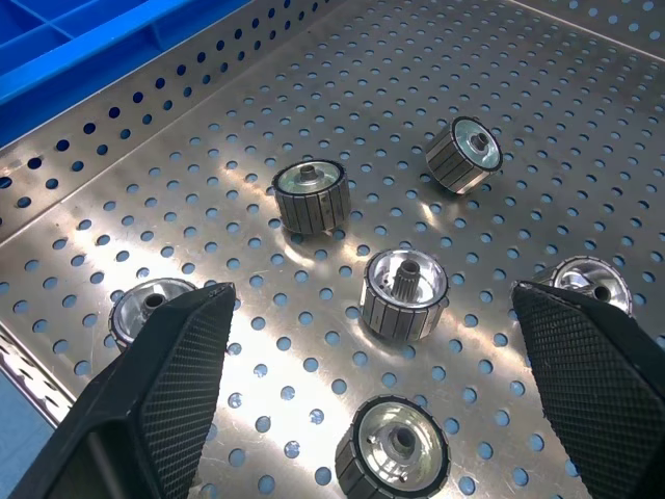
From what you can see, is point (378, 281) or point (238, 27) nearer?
point (378, 281)

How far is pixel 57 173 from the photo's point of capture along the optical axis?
21.5cm

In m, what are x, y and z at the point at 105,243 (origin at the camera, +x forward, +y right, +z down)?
(0.214, -0.116, -0.002)

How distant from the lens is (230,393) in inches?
7.06

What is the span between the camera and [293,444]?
0.170 meters

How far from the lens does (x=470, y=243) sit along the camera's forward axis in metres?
0.231

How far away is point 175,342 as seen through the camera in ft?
0.219

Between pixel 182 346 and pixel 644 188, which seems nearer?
pixel 182 346

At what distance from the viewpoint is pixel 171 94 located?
0.821 feet

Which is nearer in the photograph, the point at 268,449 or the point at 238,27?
the point at 268,449

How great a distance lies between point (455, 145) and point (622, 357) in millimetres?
177

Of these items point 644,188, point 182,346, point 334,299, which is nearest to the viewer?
point 182,346

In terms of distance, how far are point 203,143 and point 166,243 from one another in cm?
7.4

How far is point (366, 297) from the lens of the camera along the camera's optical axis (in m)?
0.185

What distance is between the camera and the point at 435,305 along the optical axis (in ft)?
0.574

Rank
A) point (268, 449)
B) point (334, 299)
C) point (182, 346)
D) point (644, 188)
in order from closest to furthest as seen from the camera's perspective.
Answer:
point (182, 346) → point (268, 449) → point (334, 299) → point (644, 188)

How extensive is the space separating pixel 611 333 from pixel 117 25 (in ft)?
0.797

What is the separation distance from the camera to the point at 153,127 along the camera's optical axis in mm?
252

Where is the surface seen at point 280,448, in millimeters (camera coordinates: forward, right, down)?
(168, -19, 83)

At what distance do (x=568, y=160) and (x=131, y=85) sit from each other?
27.3cm

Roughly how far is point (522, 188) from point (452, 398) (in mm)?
143

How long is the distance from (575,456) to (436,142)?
189 mm

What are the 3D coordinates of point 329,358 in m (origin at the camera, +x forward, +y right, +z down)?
(0.192, 0.001, 0.051)
